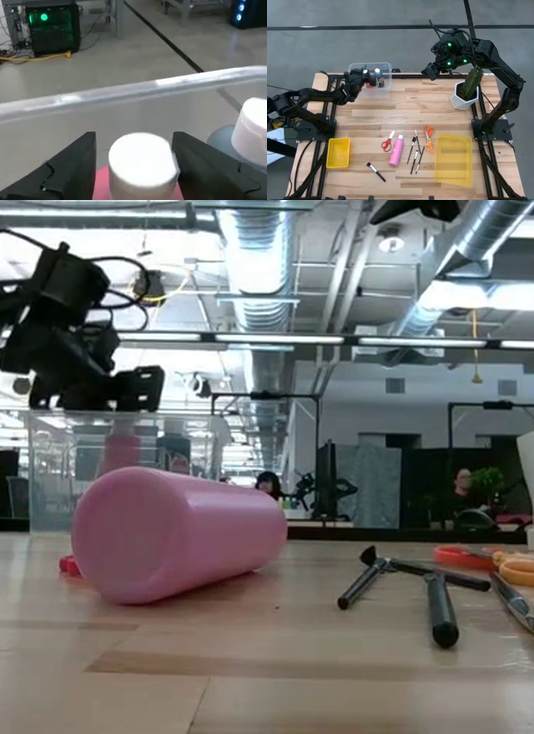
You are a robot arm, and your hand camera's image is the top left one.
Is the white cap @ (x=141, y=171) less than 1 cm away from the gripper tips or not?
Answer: Nope.
